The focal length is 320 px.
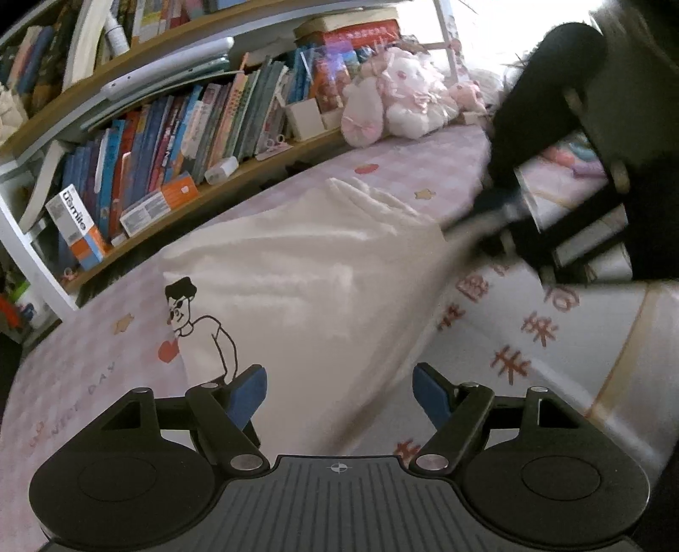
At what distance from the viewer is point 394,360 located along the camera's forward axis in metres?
0.200

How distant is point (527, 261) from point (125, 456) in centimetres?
16.3

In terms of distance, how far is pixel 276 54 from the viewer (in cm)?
51.4

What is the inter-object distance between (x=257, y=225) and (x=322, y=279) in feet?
0.465

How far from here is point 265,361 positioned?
224 mm

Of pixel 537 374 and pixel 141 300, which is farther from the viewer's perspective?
pixel 141 300

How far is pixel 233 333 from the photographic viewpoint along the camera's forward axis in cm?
24.1

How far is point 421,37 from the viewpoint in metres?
0.534

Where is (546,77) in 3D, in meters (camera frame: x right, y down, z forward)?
(0.098, -0.103, 0.102)

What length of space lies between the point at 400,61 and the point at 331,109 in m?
0.161

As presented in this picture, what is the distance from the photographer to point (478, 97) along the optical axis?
1.595 feet

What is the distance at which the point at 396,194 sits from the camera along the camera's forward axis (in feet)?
1.210

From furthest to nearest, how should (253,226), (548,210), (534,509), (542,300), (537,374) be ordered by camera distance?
(253,226)
(548,210)
(542,300)
(537,374)
(534,509)

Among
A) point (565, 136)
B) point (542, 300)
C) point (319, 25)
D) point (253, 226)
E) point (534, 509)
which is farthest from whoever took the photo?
point (319, 25)

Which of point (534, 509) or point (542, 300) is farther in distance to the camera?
point (542, 300)

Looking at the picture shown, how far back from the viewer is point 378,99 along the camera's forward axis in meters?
0.473

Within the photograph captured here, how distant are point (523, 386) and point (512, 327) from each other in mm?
46

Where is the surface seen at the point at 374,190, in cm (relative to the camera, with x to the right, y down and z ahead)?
(4.1, -12.1, 36.3)

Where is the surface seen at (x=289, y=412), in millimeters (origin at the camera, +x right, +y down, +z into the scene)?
(-32, 75, 192)

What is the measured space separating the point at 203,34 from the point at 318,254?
45.5 cm

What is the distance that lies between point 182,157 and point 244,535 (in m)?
0.589

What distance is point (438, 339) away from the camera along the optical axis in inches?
8.15

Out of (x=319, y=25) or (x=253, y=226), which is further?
(x=319, y=25)
